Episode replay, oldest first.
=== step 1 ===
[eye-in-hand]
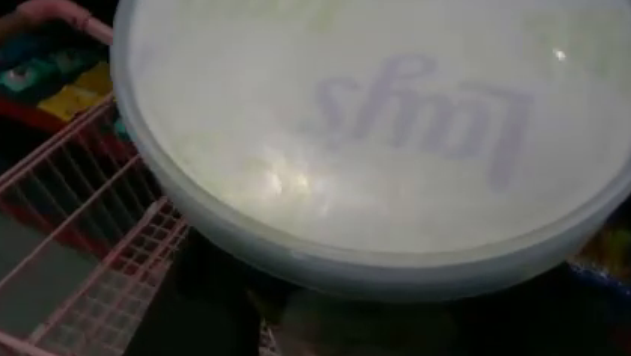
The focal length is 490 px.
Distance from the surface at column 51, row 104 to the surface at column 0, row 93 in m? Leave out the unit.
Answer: 0.17
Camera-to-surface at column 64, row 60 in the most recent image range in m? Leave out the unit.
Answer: 1.28
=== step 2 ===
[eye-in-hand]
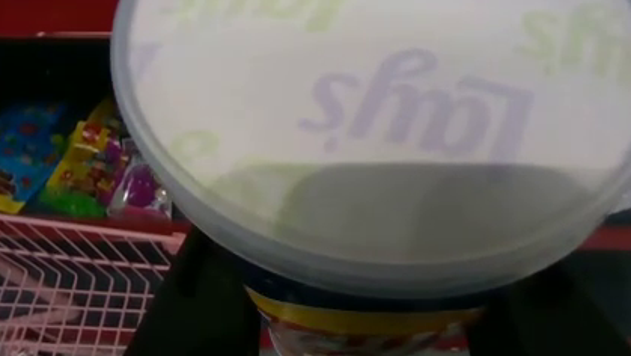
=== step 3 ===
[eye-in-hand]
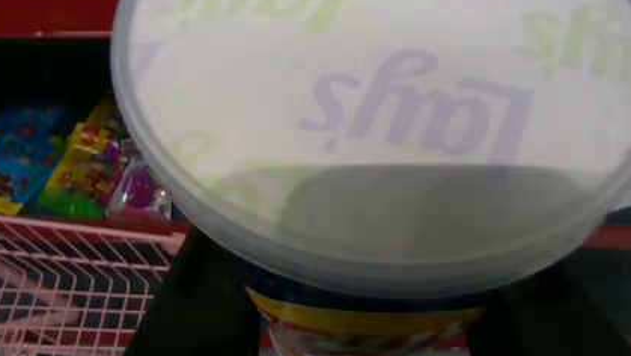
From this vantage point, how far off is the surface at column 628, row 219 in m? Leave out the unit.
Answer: 0.76
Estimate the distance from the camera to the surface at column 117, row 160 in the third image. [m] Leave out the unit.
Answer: 0.81
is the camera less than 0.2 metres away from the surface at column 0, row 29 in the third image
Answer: No.
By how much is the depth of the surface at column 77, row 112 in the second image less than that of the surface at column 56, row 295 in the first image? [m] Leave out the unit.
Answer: 0.43
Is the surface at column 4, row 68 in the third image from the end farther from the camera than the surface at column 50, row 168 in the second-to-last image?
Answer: Yes.
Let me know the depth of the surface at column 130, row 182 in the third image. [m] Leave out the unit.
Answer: 0.78
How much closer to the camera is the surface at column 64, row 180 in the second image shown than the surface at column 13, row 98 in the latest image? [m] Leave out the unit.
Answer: 0.13
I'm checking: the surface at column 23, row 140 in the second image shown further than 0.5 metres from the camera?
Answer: Yes.
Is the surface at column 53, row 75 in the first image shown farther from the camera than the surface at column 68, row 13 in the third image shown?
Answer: Yes.
